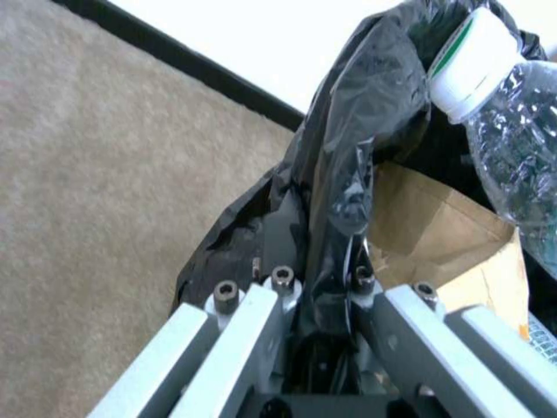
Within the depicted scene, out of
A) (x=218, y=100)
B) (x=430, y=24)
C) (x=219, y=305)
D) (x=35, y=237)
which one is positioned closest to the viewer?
(x=219, y=305)

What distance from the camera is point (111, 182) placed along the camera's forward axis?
0.482 m

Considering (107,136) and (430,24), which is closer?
(430,24)

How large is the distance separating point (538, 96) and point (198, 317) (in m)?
0.141

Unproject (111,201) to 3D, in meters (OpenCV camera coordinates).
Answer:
(-0.281, -0.009, 0.471)

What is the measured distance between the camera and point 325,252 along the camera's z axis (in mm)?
94

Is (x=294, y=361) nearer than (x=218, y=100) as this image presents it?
Yes

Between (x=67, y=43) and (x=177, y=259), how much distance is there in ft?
1.214

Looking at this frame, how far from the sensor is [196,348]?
0.248ft

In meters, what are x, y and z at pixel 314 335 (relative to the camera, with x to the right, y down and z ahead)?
(0.011, 0.031, 0.091)

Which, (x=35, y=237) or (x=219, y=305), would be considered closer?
(x=219, y=305)

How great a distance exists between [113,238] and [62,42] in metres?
0.305

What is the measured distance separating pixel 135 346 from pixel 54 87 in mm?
363

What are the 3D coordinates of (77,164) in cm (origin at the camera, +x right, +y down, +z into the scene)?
(-33.4, -5.5, 46.6)

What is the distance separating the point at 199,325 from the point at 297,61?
575mm

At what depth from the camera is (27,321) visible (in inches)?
14.72

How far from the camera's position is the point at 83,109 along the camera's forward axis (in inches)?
19.65

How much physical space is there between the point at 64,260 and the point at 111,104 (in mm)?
232

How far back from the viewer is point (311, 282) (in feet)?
0.311

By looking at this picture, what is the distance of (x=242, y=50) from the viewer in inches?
22.93

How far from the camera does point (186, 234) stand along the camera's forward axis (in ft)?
1.682

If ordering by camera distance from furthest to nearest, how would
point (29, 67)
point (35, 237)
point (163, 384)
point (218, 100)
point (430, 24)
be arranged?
point (218, 100)
point (29, 67)
point (35, 237)
point (430, 24)
point (163, 384)

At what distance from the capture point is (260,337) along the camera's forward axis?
7.4cm
